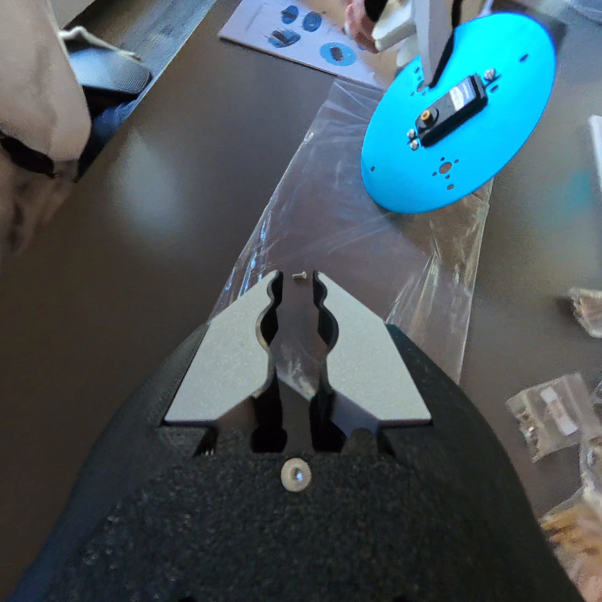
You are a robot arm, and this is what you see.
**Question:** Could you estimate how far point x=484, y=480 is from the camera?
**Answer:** 0.052 m

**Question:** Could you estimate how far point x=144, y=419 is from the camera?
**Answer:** 0.064 m

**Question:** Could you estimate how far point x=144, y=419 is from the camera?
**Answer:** 0.063 m

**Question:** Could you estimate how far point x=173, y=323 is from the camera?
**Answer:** 0.164 m

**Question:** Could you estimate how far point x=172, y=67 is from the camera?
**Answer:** 0.239 m

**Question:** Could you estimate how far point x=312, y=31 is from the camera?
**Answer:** 0.281 m

